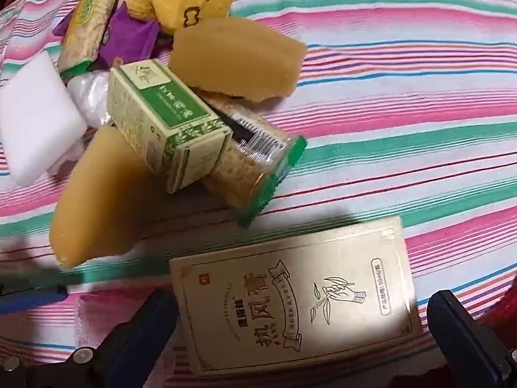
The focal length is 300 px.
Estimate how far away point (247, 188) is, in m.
0.151
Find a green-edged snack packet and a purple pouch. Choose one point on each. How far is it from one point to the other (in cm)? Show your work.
Green-edged snack packet: pixel (260, 153), depth ≈ 15.2 cm
Purple pouch: pixel (128, 39), depth ≈ 15.4 cm
Difference in the image plane ≈ 12.7 cm
Depth difference = 15.4 − 15.2 = 0.2 cm
Total distance = √(difference in the image plane² + depth difference²) = √(12.7² + 0.2²) = 12.7 cm
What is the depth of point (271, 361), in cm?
10.6
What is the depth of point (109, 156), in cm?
11.8
